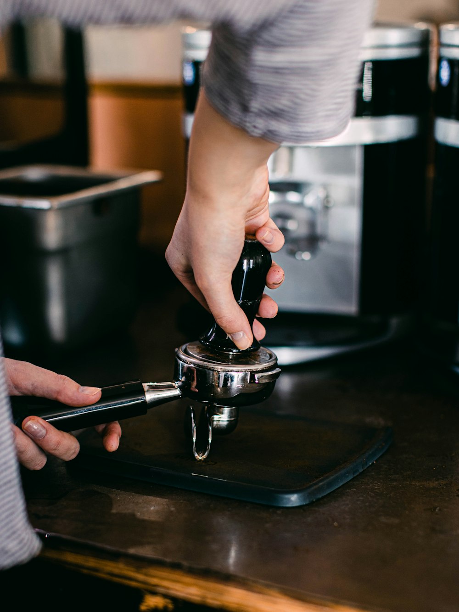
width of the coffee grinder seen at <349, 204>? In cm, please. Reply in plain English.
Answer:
Best guess: 25 cm.
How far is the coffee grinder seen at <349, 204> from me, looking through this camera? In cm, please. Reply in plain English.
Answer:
111 cm.
